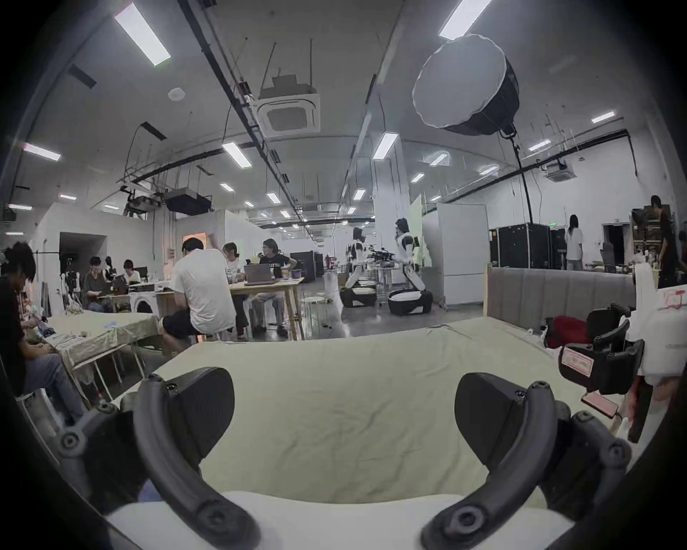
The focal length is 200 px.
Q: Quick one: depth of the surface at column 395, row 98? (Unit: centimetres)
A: 372.4
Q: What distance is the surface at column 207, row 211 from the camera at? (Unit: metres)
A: 6.020
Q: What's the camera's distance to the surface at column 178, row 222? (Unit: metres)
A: 5.844
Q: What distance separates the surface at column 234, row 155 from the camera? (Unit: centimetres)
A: 347.7
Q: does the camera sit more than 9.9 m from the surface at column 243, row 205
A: no
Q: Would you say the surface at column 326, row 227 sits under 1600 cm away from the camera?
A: yes
